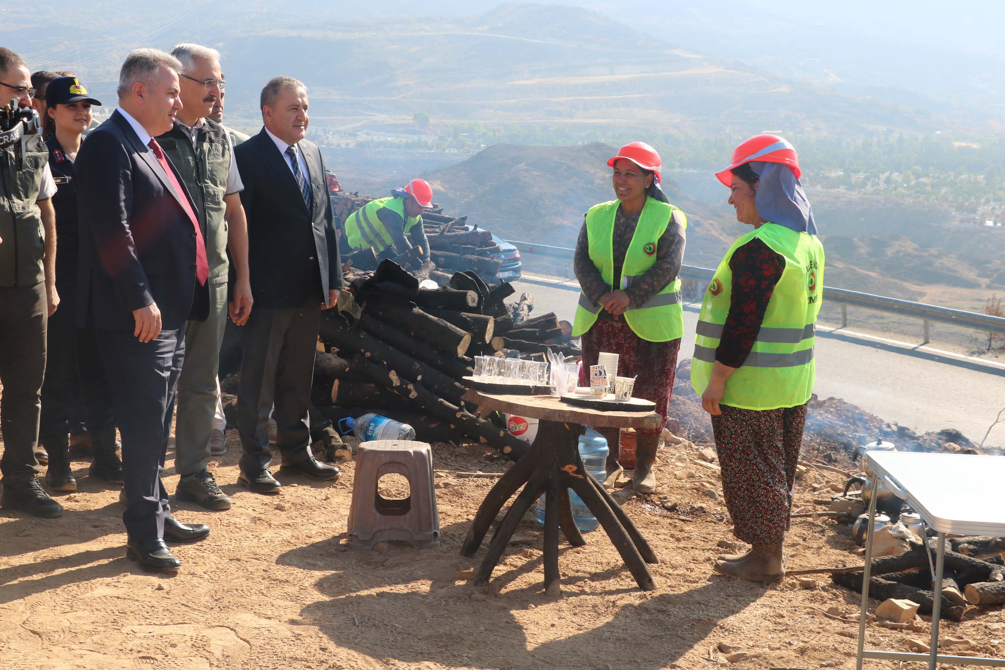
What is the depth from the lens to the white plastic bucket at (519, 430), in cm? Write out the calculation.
Edge pixels: (504, 414), (538, 421)
True size across the line of sight ~ 27.4 cm
Apparent size = sqrt((538 - 504)**2 + (421 - 414)**2) = 35 px
Focal length ~ 870 px
Distance = focal length * true size / apparent size = 870 * 27.4 / 35 = 681.1 cm
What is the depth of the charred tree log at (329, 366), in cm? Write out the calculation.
Edge pixels: (313, 365), (349, 365)
True size across the line of sight ~ 28.7 cm
Apparent size = 349 - 313 = 36 px
Distance = focal length * true size / apparent size = 870 * 28.7 / 36 = 693.6 cm
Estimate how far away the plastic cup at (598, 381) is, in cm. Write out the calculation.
Edge pixels: (599, 364), (599, 398)
True size across the line of sight ~ 17.5 cm
Apparent size = 398 - 364 = 34 px
Distance = focal length * true size / apparent size = 870 * 17.5 / 34 = 447.8 cm
